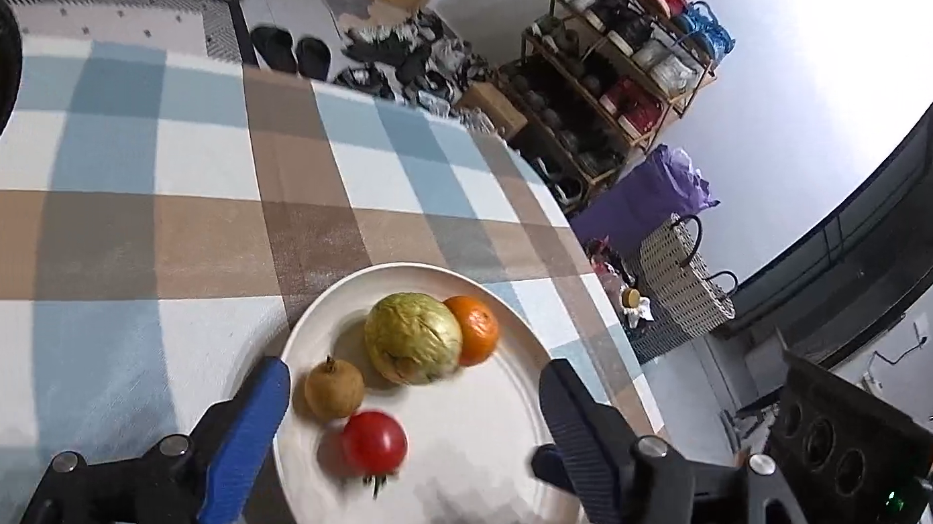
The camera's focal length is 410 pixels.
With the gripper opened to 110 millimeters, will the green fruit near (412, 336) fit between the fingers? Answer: Yes
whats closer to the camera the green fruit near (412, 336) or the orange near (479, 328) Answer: The green fruit.
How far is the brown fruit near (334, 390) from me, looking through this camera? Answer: Roughly 183 millimeters.
